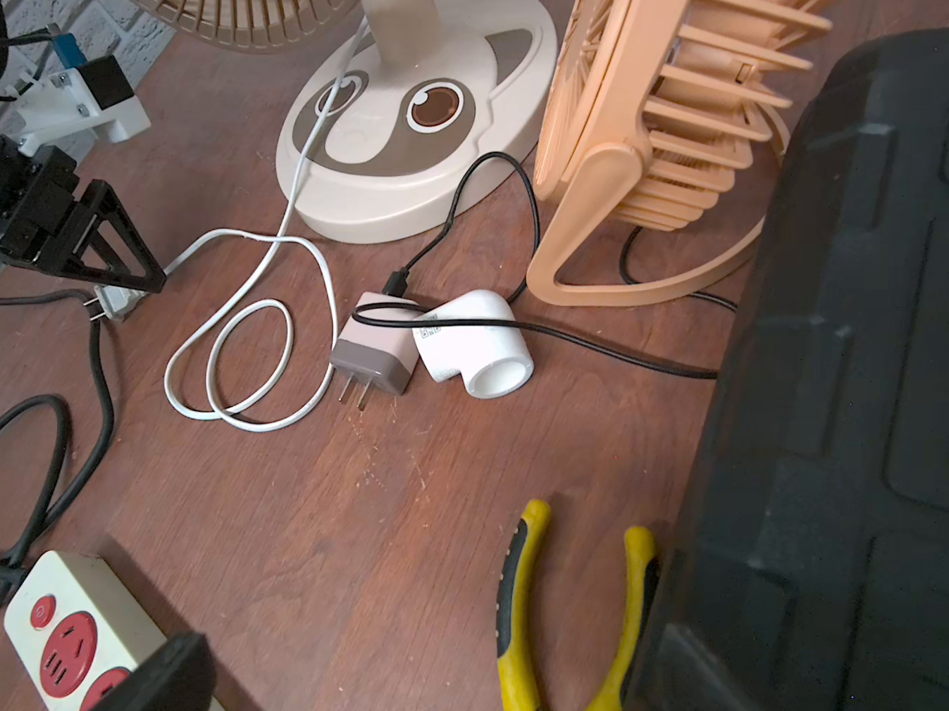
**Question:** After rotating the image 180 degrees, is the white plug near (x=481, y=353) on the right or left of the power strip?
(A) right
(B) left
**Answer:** B

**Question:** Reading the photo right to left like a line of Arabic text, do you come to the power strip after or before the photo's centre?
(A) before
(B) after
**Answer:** B

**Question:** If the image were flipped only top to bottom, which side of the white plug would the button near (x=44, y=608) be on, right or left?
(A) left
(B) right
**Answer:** A

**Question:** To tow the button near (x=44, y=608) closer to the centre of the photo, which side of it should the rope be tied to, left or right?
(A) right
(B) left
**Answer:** A

